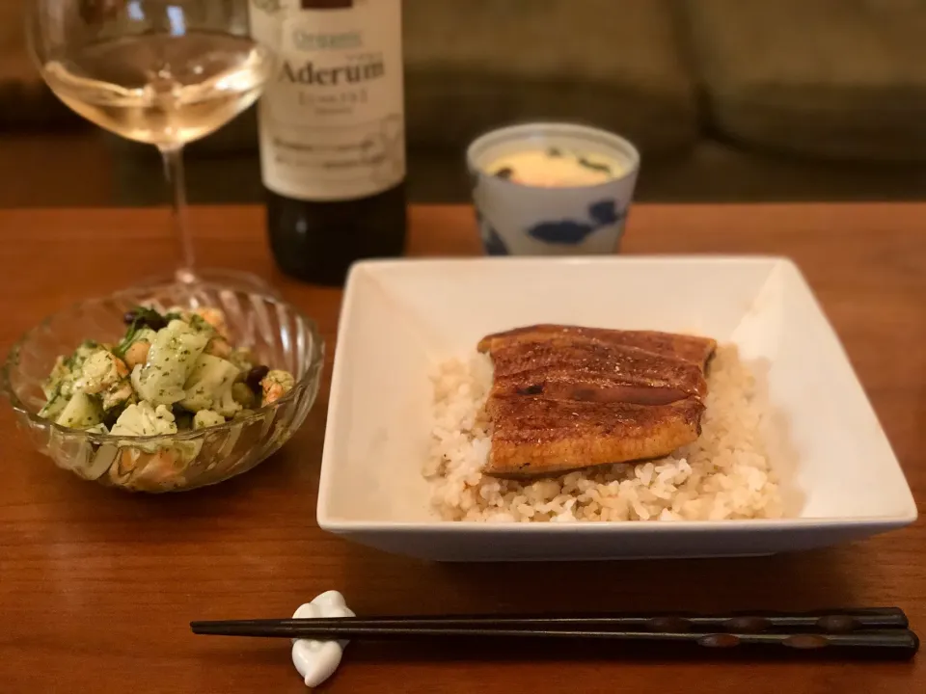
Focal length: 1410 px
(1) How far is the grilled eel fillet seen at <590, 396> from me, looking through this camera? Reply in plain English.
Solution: About 52.0 centimeters.
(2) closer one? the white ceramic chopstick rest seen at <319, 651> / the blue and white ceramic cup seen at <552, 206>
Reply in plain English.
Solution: The closer one is the white ceramic chopstick rest.
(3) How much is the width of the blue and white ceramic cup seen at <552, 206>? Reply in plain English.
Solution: My estimate is 7.4 centimeters.
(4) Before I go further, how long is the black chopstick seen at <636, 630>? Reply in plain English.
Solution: Around 23.5 centimeters long.
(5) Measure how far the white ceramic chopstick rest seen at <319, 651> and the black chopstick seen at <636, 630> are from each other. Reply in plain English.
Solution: About 10.3 centimeters apart.
